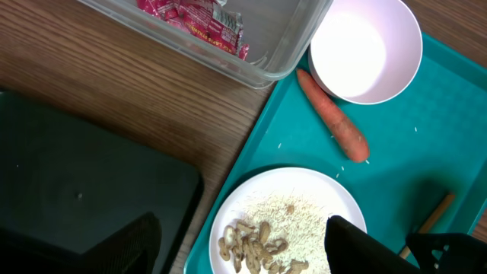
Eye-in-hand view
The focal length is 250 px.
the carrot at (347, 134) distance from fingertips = 221 millimeters
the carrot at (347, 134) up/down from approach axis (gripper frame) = down by 47 millimeters
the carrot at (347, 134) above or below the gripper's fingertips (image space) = above
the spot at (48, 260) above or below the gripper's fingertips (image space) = below
